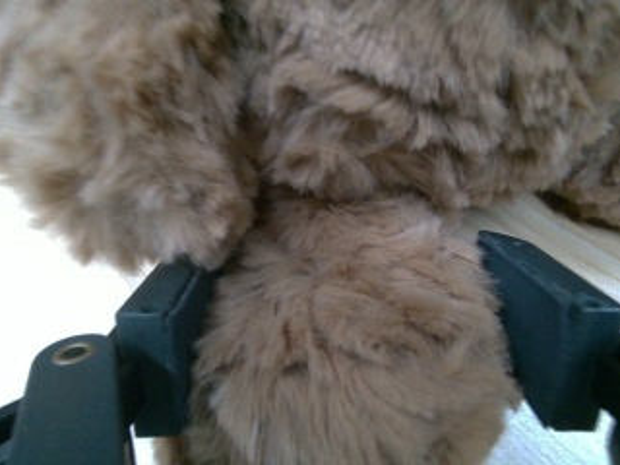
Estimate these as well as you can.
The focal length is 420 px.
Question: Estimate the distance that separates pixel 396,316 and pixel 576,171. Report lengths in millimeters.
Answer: I'd say 100 mm.

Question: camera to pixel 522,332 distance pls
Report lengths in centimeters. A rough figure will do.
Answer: About 7 cm from the camera.

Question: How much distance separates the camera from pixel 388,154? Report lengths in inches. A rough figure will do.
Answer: 3 in.

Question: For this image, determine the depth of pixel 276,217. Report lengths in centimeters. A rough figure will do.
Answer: 8 cm, roughly.

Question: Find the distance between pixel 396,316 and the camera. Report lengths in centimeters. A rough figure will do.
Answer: 7 cm from the camera.

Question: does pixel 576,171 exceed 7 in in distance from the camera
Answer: no

